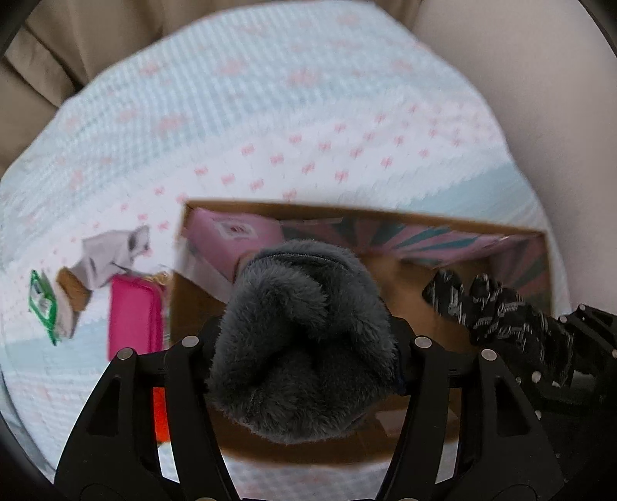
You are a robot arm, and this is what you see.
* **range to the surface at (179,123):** 273 mm
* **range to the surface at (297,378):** 72 mm
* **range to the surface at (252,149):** 264 mm
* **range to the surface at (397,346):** 75 mm
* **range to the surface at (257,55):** 311 mm
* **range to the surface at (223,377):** 64 mm
